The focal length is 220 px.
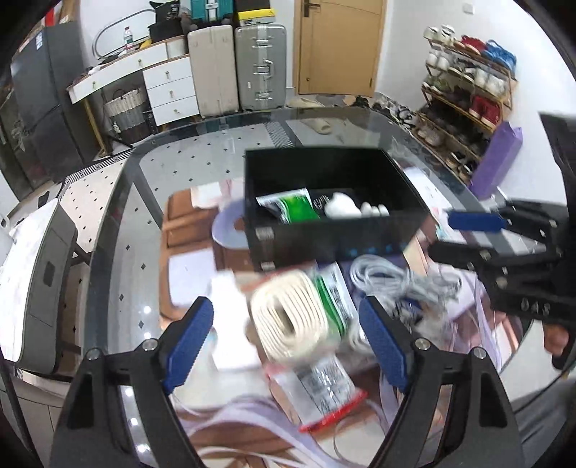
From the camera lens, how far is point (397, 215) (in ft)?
0.584

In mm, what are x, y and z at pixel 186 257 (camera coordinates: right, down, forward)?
(-113, 20, 230)

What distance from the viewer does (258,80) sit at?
1.225m

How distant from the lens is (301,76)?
66.01 inches

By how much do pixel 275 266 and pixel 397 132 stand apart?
0.506m

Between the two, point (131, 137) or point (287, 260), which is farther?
point (131, 137)

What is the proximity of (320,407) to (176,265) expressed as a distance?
20.0cm

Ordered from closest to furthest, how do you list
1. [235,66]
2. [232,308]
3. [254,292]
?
[232,308] < [254,292] < [235,66]

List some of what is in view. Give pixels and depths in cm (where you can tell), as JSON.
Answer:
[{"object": "cream rope coil", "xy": [292, 320]}, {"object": "black bin", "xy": [335, 230], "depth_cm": 18.2}]

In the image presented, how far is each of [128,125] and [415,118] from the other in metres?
2.284

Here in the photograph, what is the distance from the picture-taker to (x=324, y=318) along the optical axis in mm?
155

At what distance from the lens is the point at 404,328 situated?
78mm

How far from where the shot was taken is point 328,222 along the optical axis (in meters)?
0.172

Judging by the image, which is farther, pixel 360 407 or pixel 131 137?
pixel 131 137

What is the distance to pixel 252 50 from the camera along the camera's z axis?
3.406 feet

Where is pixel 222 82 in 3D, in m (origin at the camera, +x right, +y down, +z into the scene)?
(-0.440, -1.071, 1.194)

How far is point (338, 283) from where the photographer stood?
210 mm

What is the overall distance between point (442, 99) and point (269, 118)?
53.28 inches
